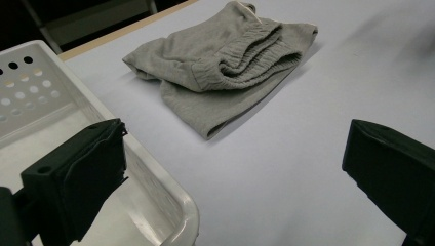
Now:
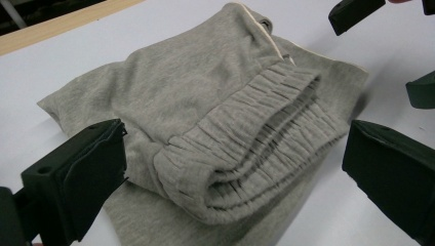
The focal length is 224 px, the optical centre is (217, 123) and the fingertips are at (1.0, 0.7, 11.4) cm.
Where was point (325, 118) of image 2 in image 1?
[286, 46]
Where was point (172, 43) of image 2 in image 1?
[194, 28]
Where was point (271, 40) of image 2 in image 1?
[254, 15]
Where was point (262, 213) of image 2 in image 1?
[251, 92]
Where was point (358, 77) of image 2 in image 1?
[310, 28]
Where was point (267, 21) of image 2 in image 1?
[251, 5]
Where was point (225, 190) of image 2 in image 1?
[230, 77]
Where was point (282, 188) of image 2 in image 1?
[262, 78]
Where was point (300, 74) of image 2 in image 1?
[270, 25]
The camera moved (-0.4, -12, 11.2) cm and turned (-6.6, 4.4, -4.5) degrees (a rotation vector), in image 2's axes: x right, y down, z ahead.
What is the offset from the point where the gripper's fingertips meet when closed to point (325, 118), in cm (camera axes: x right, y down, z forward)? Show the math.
Match in image 1: (286, 46)
Lens distortion: small
Without the rotation = (286, 46) rotated by (6.6, -4.4, 4.5) degrees = (277, 23)
Shift in y = 23 - 118 = -95 px
Pixels from centre = 23 - 123 = -100 px
Depth = (focal length × move down - pixels from centre × move ahead) / shift = (224 × (-12) - (-100) × 11.2) / (-95) = (-2688 - (-1120)) / (-95) = -1568 / (-95) = 16.5 cm
Right of the camera = (x - centre x) × depth / focal length = (325 - 217) × 16.5 / 224 = 8.0 cm
Down from the camera = (y - centre y) × depth / focal length = (118 - 123) × 16.5 / 224 = -0.4 cm
From the fingertips = (right, down, depth) - fingertips = (8.0, -0.4, 16.5) - (1.0, 0.7, 11.4) = (7.0, -1.1, 5.1) cm
Would closing now pinch that exact spot? no
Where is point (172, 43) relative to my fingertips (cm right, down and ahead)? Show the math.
Match in image 1: (194, 28)
Lens distortion: small
Without the rotation = (194, 28) rotated by (6.6, -4.4, 4.5) degrees = (184, -8)
Shift in y = -8 - 43 = -51 px
Pixels from centre = -8 - 123 = -131 px
Depth = (focal length × move down - pixels from centre × move ahead) / shift = (224 × (-12) - (-131) × 11.2) / (-51) = (-2688 - (-1467.2)) / (-51) = -1220.8 / (-51) = 23.9 cm
Right of the camera = (x - centre x) × depth / focal length = (172 - 217) × 23.9 / 224 = -4.8 cm
Down from the camera = (y - centre y) × depth / focal length = (43 - 123) × 23.9 / 224 = -8.5 cm
From the fingertips = (right, down, depth) - fingertips = (-4.8, -8.5, 23.9) - (1.0, 0.7, 11.4) = (-5.8, -9.2, 12.5) cm
Would closing now pinch that exact spot? no
